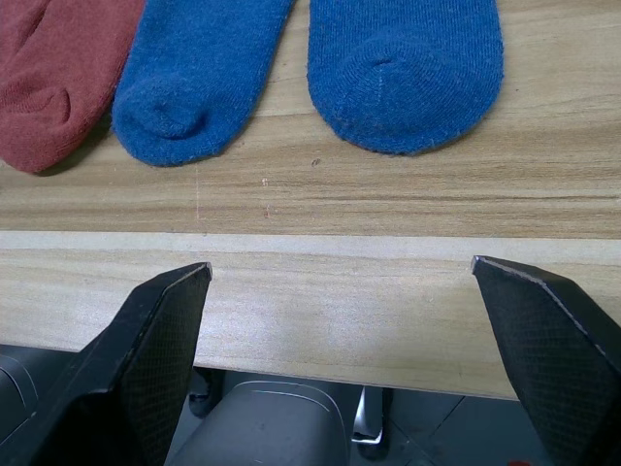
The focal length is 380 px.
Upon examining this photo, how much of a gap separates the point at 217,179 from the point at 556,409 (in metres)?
0.147

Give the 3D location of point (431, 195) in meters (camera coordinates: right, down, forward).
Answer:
(0.047, -0.013, 0.149)

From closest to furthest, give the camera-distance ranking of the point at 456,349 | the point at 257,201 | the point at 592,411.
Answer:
1. the point at 592,411
2. the point at 456,349
3. the point at 257,201

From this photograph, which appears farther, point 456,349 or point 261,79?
point 261,79

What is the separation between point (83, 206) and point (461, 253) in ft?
0.578

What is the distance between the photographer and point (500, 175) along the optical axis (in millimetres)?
144

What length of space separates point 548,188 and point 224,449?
0.200 metres

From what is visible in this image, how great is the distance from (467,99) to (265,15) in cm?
10.7

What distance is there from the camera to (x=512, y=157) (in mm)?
145

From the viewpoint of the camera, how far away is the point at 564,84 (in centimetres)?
14.8

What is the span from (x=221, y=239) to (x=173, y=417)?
99 mm

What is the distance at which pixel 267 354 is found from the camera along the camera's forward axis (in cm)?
15.0

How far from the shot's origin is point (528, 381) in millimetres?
78

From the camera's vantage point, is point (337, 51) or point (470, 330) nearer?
point (470, 330)

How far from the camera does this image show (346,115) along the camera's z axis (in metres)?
0.157

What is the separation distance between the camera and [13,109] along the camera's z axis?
0.212 metres

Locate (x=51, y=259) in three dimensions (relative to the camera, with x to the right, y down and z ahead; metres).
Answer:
(-0.126, 0.014, 0.183)

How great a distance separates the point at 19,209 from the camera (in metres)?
0.195

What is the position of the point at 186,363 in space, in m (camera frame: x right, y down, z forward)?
(-0.027, 0.029, 0.082)

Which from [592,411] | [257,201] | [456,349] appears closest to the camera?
[592,411]

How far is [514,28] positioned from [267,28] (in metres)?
0.111

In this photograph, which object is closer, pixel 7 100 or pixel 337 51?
pixel 337 51

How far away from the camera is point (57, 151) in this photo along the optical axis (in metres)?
0.191
